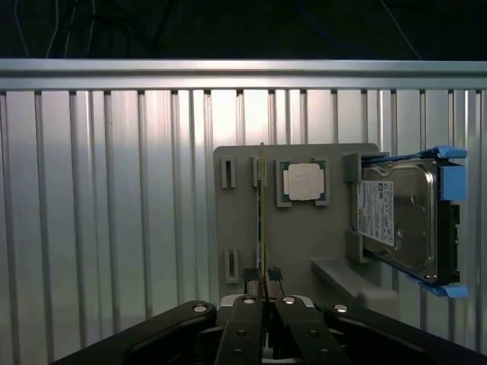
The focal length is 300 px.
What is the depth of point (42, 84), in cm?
35.2
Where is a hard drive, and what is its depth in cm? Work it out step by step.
Position in the image: (401, 211)
Opposite edges: (406, 160), (408, 273)
Apparent size = √((408 − 406)² + (273 − 160)²) = 113 px
True size ≈ 10.0 cm
Distance from the camera = focal length × true size / apparent size = 300 × 10.0 / 113 = 26.5 cm
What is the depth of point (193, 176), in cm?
36.8
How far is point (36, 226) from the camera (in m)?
0.354
